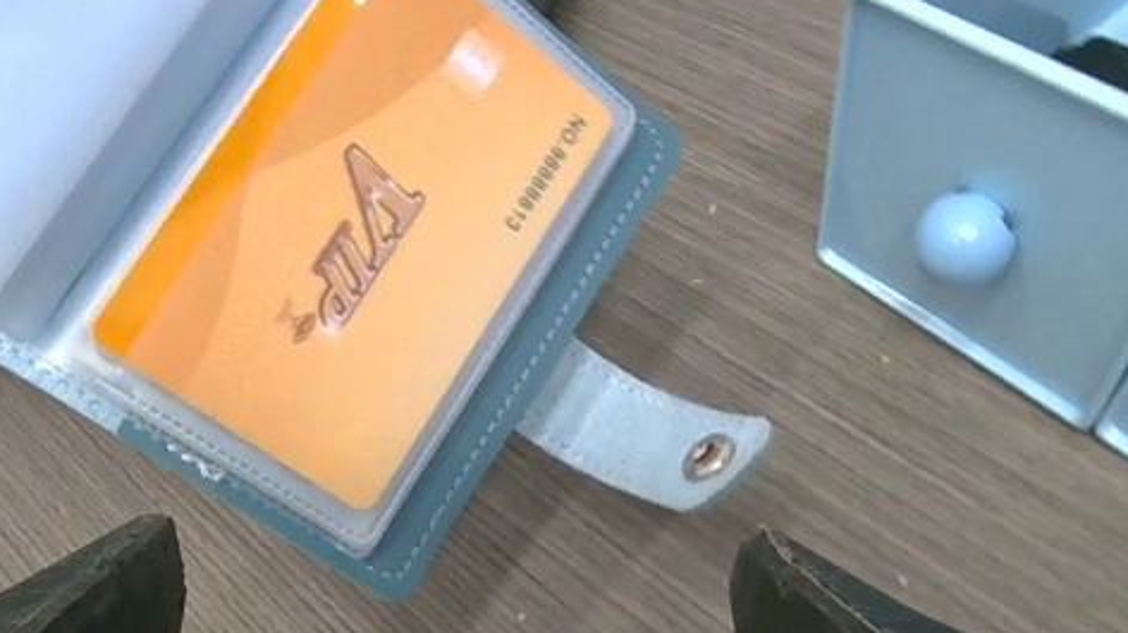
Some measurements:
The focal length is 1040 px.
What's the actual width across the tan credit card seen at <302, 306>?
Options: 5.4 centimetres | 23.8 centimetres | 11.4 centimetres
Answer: 5.4 centimetres
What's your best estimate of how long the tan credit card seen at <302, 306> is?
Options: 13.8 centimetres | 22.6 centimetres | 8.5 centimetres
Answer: 8.5 centimetres
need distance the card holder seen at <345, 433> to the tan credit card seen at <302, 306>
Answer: 2.2 centimetres
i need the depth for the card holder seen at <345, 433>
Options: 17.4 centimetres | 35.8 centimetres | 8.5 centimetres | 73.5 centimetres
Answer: 17.4 centimetres
